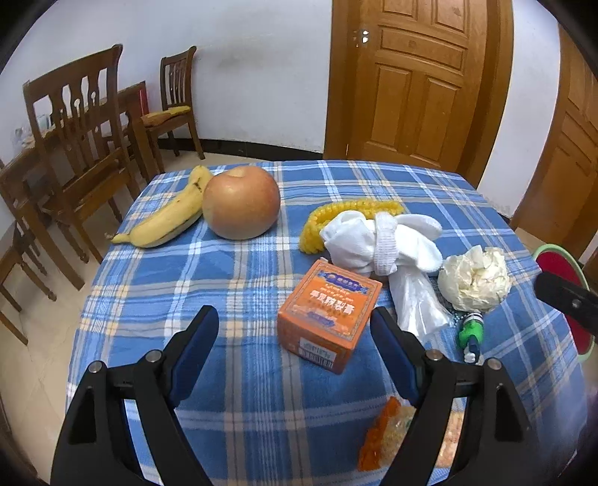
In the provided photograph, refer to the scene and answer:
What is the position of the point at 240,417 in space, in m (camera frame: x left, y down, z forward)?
(0.034, 0.103, 0.108)

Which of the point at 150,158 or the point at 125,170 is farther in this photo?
the point at 150,158

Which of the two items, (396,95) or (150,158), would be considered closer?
(150,158)

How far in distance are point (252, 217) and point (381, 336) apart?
0.133 metres

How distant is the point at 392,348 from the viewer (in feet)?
0.272

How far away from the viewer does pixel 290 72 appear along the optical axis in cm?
104.0

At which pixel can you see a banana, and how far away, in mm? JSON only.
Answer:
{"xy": [168, 215], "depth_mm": 193}

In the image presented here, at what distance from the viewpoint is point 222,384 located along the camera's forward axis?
4.78 inches

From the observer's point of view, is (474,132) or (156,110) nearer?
(474,132)

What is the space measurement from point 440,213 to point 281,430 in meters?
0.291

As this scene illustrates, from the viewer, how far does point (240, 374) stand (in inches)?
5.03

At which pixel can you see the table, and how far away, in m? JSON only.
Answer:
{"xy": [232, 295], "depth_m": 0.166}

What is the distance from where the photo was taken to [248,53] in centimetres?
101.4

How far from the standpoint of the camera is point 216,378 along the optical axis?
0.124 meters

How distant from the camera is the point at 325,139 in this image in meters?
1.256

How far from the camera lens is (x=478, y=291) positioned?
13.1 cm

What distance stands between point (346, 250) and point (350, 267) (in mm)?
15

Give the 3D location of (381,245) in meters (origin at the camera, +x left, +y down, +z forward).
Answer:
(-0.054, -0.001, 0.141)

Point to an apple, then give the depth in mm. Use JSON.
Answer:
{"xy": [241, 202], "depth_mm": 175}

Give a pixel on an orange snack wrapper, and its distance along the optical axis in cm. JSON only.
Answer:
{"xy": [385, 430], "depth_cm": 8.7}

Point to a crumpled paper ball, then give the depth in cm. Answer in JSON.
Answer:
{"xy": [474, 279], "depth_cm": 13.3}

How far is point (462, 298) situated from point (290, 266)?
14.1cm

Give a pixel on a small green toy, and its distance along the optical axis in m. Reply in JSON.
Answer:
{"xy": [472, 333], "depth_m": 0.124}
